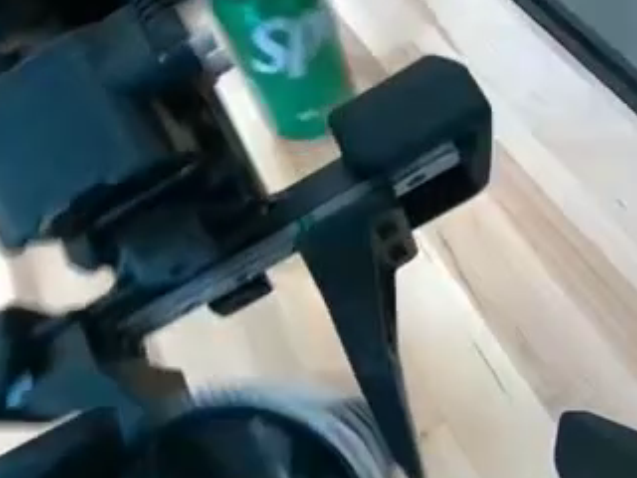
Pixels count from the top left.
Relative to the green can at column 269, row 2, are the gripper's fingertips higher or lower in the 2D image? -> lower
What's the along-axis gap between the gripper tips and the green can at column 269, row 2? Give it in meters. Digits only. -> 0.282
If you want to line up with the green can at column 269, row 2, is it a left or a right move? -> left
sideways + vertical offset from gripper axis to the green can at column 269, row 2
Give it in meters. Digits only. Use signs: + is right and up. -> [-0.018, 0.100]
